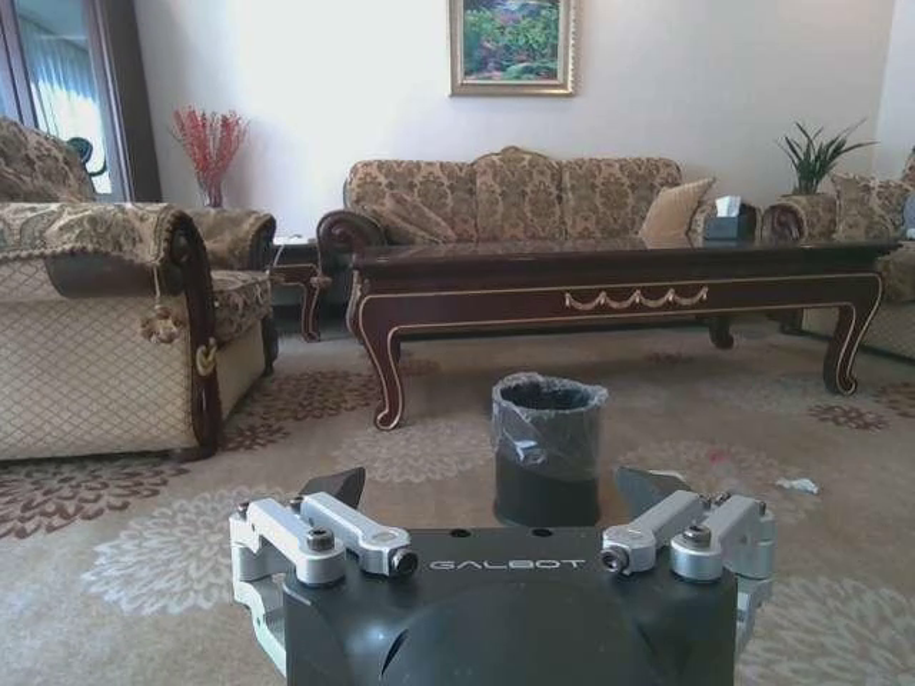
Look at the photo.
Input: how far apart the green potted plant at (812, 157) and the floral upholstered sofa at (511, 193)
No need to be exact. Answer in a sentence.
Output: It's about 2074 mm.
